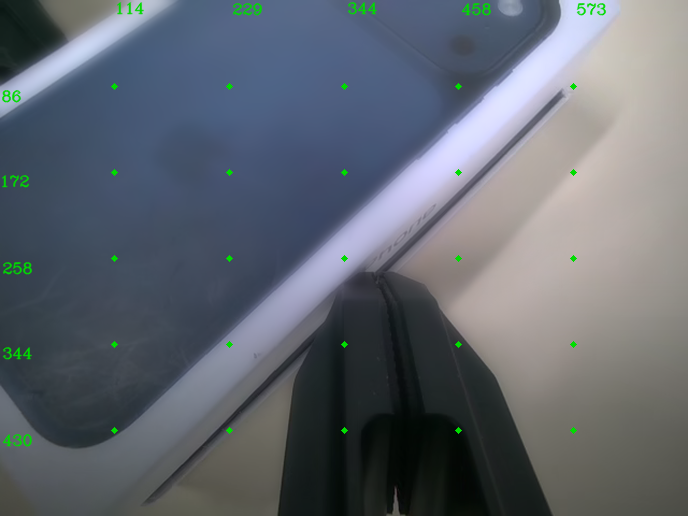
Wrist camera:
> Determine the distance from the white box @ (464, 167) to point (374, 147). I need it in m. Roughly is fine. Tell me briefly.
0.02 m
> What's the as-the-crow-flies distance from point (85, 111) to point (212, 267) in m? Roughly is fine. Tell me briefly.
approx 0.05 m
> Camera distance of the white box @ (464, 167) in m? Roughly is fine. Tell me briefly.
Approximately 0.10 m.
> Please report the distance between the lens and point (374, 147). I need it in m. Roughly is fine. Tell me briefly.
Roughly 0.10 m.
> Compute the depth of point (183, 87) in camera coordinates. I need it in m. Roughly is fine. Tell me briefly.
0.10 m.
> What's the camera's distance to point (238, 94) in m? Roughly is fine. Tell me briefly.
0.10 m.
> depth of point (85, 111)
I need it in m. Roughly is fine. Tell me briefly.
Roughly 0.10 m.
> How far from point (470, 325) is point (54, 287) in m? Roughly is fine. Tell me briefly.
About 0.11 m.
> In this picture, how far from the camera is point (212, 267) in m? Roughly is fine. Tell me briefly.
About 0.09 m from the camera.
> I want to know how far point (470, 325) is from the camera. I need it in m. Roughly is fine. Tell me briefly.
Looks like 0.13 m.
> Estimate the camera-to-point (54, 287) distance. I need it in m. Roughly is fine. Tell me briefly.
Point (54, 287) sits about 0.09 m away.
